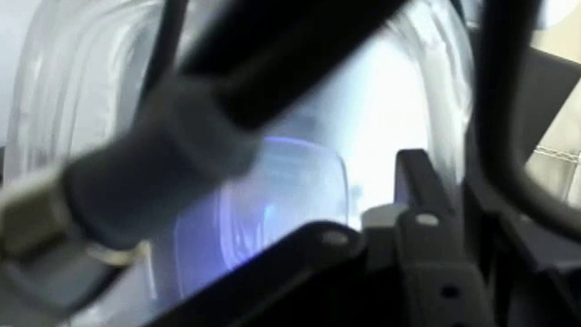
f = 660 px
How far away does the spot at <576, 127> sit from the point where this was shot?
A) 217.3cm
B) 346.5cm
B)
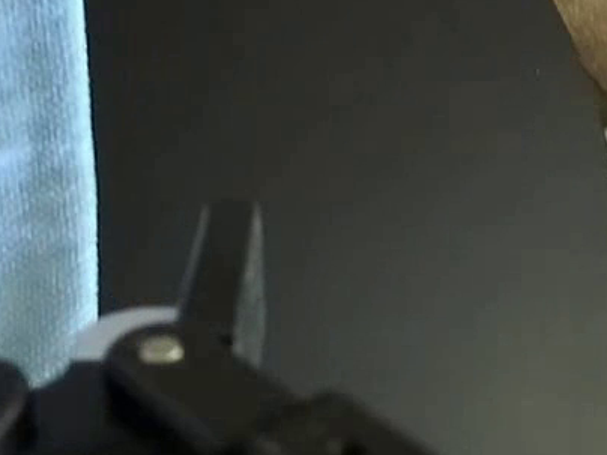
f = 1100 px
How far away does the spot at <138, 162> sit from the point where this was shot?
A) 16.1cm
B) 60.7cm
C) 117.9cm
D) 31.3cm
B)
